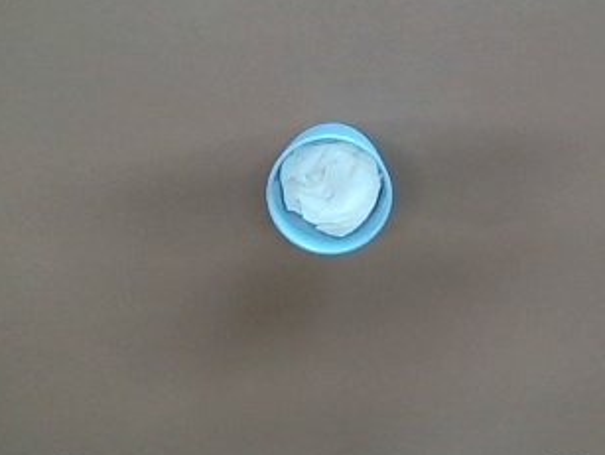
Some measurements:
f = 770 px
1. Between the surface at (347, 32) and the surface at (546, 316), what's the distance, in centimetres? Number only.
27.9
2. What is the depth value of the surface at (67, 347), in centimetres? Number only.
64.3
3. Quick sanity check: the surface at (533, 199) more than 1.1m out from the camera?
nope
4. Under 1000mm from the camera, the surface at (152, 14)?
yep
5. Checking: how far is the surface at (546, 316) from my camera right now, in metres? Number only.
0.612
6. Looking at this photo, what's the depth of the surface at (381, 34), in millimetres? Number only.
550
